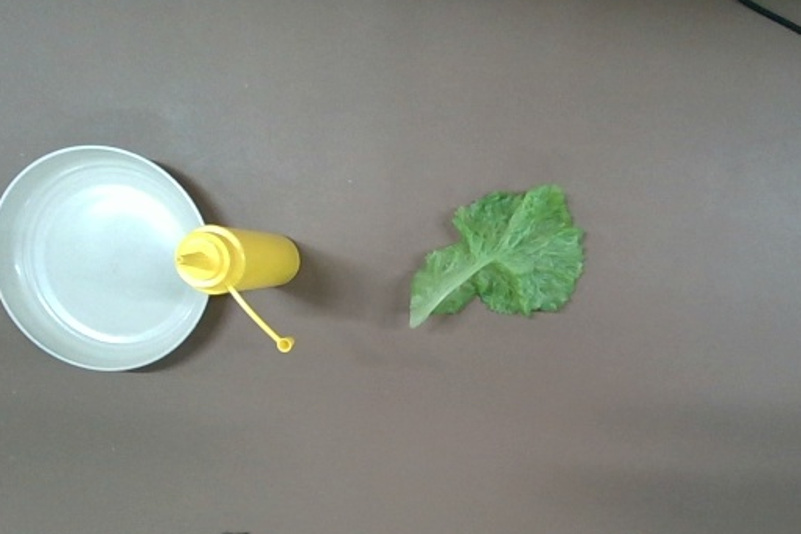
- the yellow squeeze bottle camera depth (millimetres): 417
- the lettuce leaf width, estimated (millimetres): 139
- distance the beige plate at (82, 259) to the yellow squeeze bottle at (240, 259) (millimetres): 238
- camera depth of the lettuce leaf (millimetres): 530
